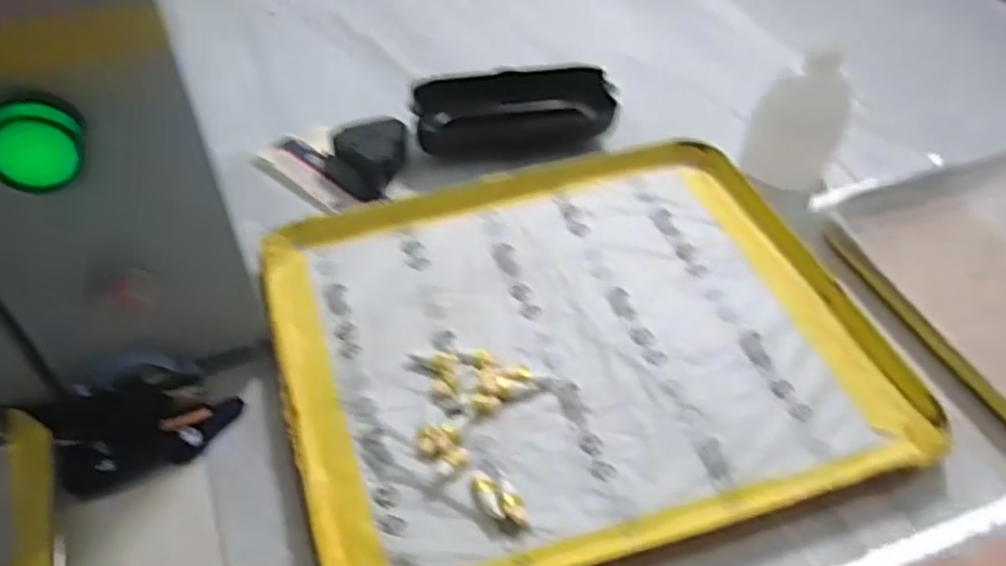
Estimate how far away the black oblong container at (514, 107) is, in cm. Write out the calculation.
Opposite edges: (414, 127), (618, 104)
True size ≈ 11.8 cm
Size in the image = √((618 - 414)² + (127 - 104)²) = 205 px
Focal length ≈ 750 px
Depth = focal length × true size / size in the image = 750 × 11.8 / 205 = 43.2 cm
